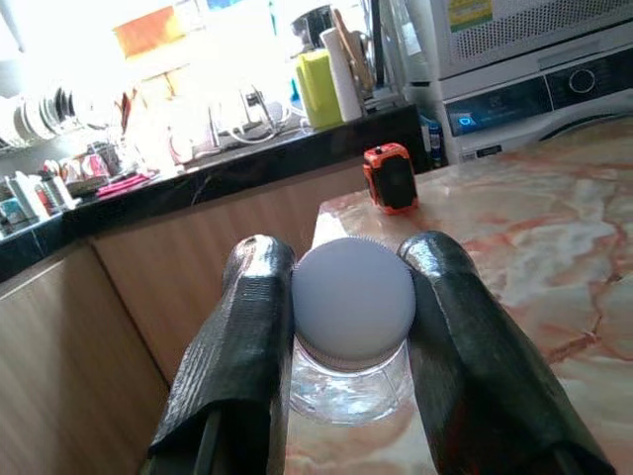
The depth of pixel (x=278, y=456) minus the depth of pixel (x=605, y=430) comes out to -140 millimeters.
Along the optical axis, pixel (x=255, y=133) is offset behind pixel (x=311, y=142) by 317 millimeters.
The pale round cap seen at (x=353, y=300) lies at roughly 84 millimeters from the camera.
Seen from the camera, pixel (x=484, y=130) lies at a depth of 866 millimeters.
